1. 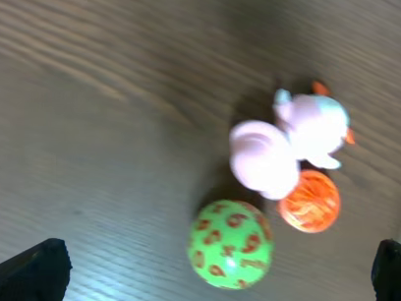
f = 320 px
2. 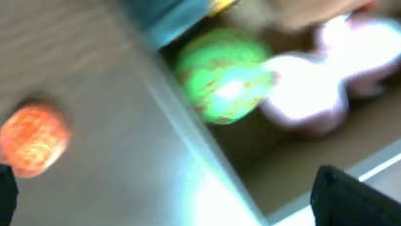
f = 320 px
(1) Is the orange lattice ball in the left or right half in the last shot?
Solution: left
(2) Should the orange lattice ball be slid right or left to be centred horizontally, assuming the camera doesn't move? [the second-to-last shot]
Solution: left
